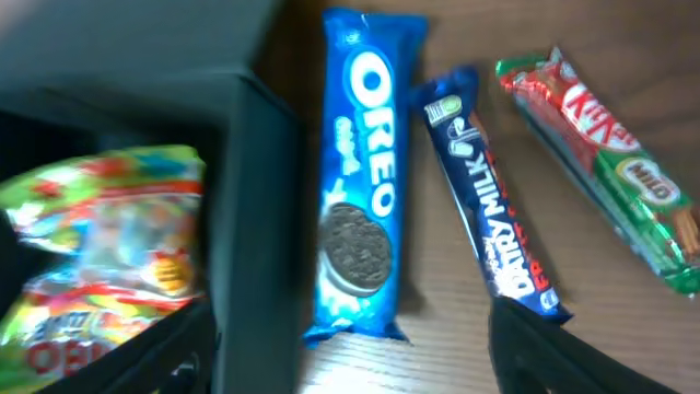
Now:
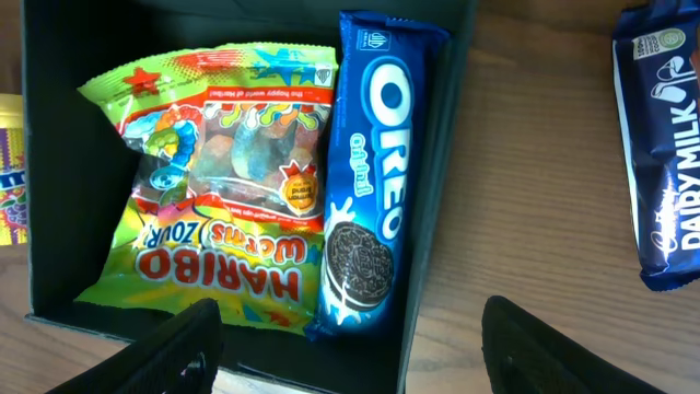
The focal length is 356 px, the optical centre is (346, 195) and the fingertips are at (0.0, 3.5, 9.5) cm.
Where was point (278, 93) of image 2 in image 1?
[152, 188]
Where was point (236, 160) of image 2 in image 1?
[121, 249]
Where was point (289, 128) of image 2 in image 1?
[162, 217]
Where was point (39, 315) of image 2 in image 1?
out of view
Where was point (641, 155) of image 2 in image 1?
[463, 207]
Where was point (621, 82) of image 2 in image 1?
[433, 143]
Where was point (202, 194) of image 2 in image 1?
[93, 283]
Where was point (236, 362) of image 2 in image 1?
out of view
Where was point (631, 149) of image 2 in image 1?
[458, 200]
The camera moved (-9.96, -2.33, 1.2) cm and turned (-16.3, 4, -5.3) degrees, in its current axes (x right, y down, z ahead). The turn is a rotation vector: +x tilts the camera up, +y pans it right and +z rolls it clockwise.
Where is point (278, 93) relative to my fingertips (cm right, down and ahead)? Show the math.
Same point in image 1: (152, 188)
Lens distortion: small
Without the rotation = (152, 188) rotated by (16.3, -4, 5.3) degrees = (113, 59)
Parallax in x = 113 − 278 = -165 px
Pixels from centre = 113 − 346 = -233 px
Depth = (focal length × move right − pixels from centre × move ahead) ÷ parallax = (356 × (-9.96) − (-233) × 1.2) ÷ (-165) = (-3545.76 − (-279.6)) ÷ (-165) = -3266.16 ÷ (-165) = 19.8 cm
Right of the camera = (x − centre x) × depth ÷ focal length = (278 − 346) × 19.8 ÷ 356 = -3.8 cm
Down from the camera = (y − centre y) × depth ÷ focal length = (93 − 195) × 19.8 ÷ 356 = -5.7 cm
Offset = (right, down, depth) − fingertips = (-3.8, -5.7, 19.8) − (0.0, 3.5, 9.5) = (-3.8, -9.2, 10.3) cm
Between the fingers? no
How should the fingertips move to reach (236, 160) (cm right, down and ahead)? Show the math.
Same point in image 1: (121, 249)
Lens distortion: small
Without the rotation = (121, 249) rotated by (16.3, -4, 5.3) degrees = (84, 124)
Parallax in x = 84 − 236 = -152 px
Pixels from centre = 84 − 346 = -262 px
Depth = (focal length × move right − pixels from centre × move ahead) ÷ parallax = (356 × (-9.96) − (-262) × 1.2) ÷ (-152) = (-3545.76 − (-314.4)) ÷ (-152) = -3231.36 ÷ (-152) = 21.3 cm
Right of the camera = (x − centre x) × depth ÷ focal length = (236 − 346) × 21.3 ÷ 356 = -6.6 cm
Down from the camera = (y − centre y) × depth ÷ focal length = (160 − 195) × 21.3 ÷ 356 = -2.1 cm
Offset = (right, down, depth) − fingertips = (-6.6, -2.1, 21.3) − (0.0, 3.5, 9.5) = (-6.6, -5.6, 11.8) cm
Between the fingers? no
